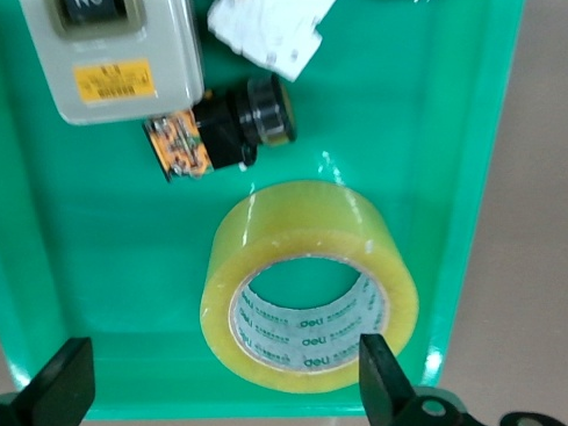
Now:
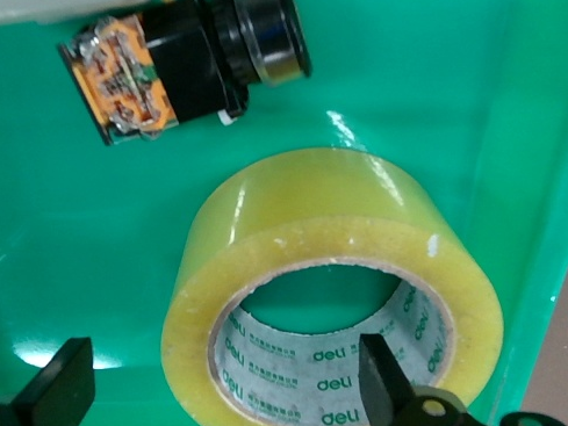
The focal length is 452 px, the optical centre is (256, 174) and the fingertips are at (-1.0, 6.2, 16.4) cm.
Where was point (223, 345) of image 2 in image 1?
[238, 312]
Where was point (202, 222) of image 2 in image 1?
[225, 229]
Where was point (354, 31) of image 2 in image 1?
[325, 108]
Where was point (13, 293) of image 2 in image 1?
[91, 276]
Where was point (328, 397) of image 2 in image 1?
[309, 349]
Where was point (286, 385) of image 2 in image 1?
[280, 342]
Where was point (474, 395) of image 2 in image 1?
[403, 345]
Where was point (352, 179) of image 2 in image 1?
[322, 203]
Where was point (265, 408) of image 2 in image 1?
[266, 354]
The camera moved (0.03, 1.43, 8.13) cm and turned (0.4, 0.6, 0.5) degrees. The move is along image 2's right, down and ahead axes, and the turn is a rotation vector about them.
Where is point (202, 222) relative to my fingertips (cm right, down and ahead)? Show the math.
Same point in image 1: (225, 229)
Lens distortion: small
Corrected for the turn = (225, 229) rotated by (-0.4, -0.6, -0.5) degrees = (221, 233)
Shift in x = 221 - 202 = 19 px
Pixels from centre = 221 - 256 = -35 px
Depth = (focal length * move right - pixels from centre * move ahead) / shift = (452 * 0.03 - (-35) * 8.13) / 19 = (13.56 - (-284.55)) / 19 = 298.11 / 19 = 15.7 cm
Right of the camera = (x - centre x) * depth / focal length = (202 - 256) * 15.7 / 452 = -1.9 cm
Down from the camera = (y - centre y) * depth / focal length = (222 - 174) * 15.7 / 452 = 1.7 cm
From the fingertips = (right, down, depth) - fingertips = (-1.9, 1.7, 15.7) - (-1.0, 6.2, 16.4) = (-0.9, -4.5, -0.7) cm
Between the fingers? no
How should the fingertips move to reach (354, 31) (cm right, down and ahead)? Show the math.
Same point in image 1: (325, 108)
Lens distortion: small
Corrected for the turn = (325, 108) rotated by (-0.4, -0.6, -0.5) degrees = (320, 111)
Shift in y = 111 - 31 = 80 px
Pixels from centre = 111 - 174 = -63 px
Depth = (focal length * move down - pixels from centre * move ahead) / shift = (452 * 1.43 - (-63) * 8.13) / 80 = (646.36 - (-512.19)) / 80 = 1158.55 / 80 = 14.5 cm
Right of the camera = (x - centre x) * depth / focal length = (354 - 256) * 14.5 / 452 = 3.1 cm
Down from the camera = (y - centre y) * depth / focal length = (31 - 174) * 14.5 / 452 = -4.6 cm
From the fingertips = (right, down, depth) - fingertips = (3.1, -4.6, 14.5) - (-1.0, 6.2, 16.4) = (4.1, -10.8, -1.9) cm
Between the fingers? no
